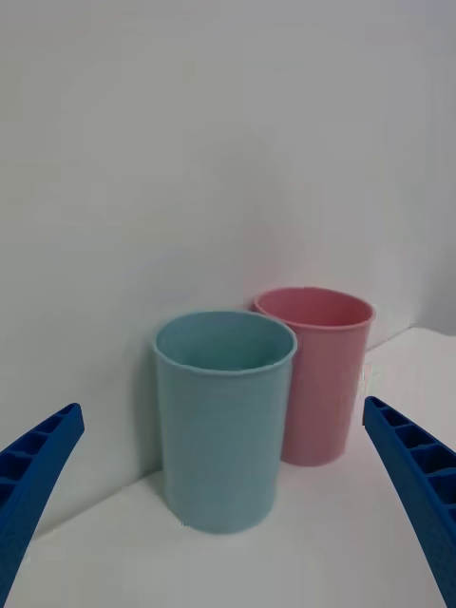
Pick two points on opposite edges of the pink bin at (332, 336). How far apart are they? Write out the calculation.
Real size ≈ 25.9 cm
Edge pixels: (310, 287), (341, 454)
Apparent size = sqrt((341 - 310)^2 + (454 - 287)^2) = 170 px
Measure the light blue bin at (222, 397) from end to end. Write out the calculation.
Real size ≈ 26.5 cm
Edge pixels: (225, 312), (225, 532)
Apparent size = 532 - 312 = 220 px
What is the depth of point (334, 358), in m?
0.48
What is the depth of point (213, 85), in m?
0.42
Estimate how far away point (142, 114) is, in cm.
38.0
